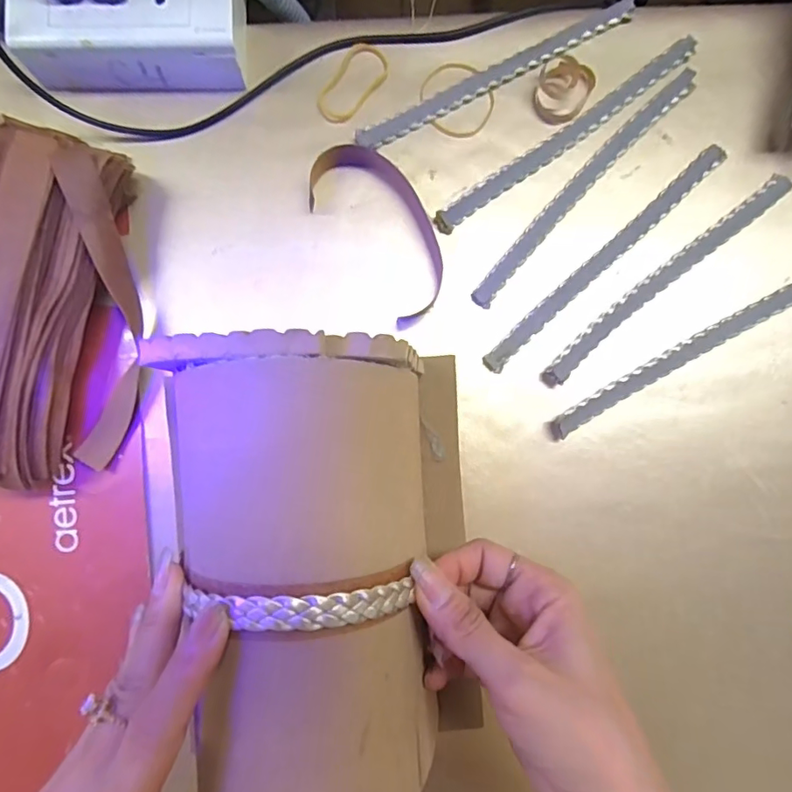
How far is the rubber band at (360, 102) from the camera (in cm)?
31.9
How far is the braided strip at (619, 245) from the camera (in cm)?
31.2
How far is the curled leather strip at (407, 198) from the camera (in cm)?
30.9
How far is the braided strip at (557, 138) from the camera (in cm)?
31.6
